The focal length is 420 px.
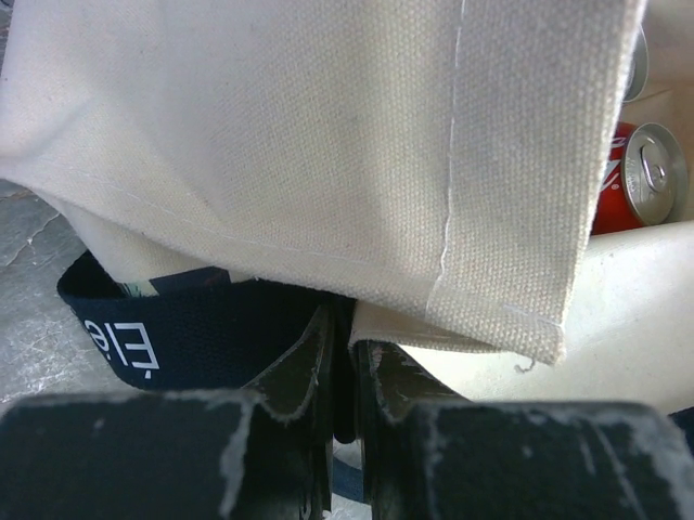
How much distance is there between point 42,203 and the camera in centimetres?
18.9

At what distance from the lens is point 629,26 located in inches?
2.47

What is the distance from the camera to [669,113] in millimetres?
246

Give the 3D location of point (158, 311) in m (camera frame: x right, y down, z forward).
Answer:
(-0.063, 0.017, 0.137)

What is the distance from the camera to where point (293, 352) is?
10.0 cm

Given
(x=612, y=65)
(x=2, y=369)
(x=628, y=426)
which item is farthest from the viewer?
(x=2, y=369)

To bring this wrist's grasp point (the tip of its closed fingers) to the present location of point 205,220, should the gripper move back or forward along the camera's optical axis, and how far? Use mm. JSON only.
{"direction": "back", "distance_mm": 41}

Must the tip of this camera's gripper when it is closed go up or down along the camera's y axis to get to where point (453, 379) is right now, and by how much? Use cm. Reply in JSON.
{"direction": "down", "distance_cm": 3.1}

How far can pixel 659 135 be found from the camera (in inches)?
8.15

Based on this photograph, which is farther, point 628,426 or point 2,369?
point 2,369

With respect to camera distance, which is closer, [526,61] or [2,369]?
[526,61]

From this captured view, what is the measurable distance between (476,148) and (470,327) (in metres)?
0.034

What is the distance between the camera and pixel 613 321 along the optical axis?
18.3 cm

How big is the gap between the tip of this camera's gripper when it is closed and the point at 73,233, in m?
0.138

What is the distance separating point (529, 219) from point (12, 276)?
0.211 metres

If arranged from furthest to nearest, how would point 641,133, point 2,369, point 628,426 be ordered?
point 641,133, point 2,369, point 628,426

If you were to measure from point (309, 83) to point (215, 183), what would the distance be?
3.6cm

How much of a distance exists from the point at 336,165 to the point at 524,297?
0.151ft

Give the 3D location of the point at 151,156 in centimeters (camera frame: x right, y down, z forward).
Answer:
(-5.5, -2.8, 11.4)

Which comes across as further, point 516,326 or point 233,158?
point 233,158

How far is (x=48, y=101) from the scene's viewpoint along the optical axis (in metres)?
0.128

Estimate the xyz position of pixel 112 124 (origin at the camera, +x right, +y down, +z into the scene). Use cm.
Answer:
(-6.9, -3.9, 12.0)

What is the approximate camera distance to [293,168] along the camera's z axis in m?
0.094

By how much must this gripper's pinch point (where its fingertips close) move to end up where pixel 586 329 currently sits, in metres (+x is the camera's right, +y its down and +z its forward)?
(0.103, 0.011, 0.032)

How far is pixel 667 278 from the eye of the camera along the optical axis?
7.35 inches

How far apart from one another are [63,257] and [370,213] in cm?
17.1

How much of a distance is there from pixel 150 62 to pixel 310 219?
6.6cm
